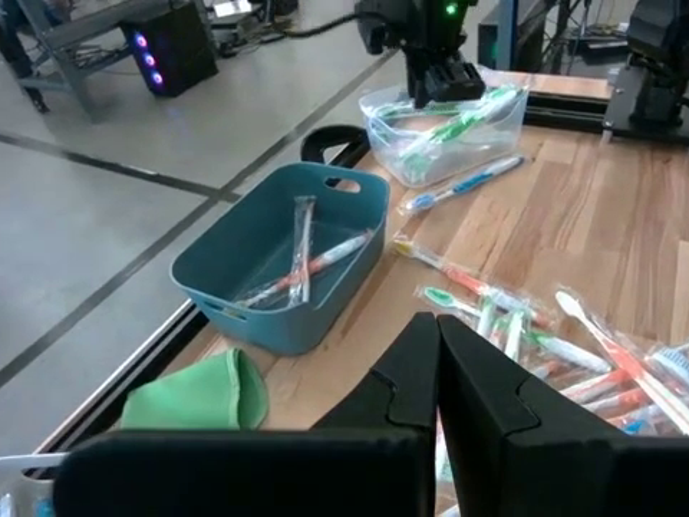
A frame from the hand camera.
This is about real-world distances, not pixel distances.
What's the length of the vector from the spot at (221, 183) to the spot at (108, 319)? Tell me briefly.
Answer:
Roughly 0.9 m.
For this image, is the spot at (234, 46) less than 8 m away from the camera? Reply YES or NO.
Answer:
YES
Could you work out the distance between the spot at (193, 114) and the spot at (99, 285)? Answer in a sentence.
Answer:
They're about 1.5 m apart.
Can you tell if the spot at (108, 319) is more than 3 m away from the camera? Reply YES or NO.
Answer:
NO
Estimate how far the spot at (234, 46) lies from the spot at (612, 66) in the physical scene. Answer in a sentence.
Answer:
That's roughly 2.8 m.
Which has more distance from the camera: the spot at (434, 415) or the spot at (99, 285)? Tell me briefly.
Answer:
Looks like the spot at (99, 285).
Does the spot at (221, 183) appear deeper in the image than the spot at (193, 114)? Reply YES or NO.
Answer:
NO
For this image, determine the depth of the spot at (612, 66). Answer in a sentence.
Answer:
The depth is 2.3 m.
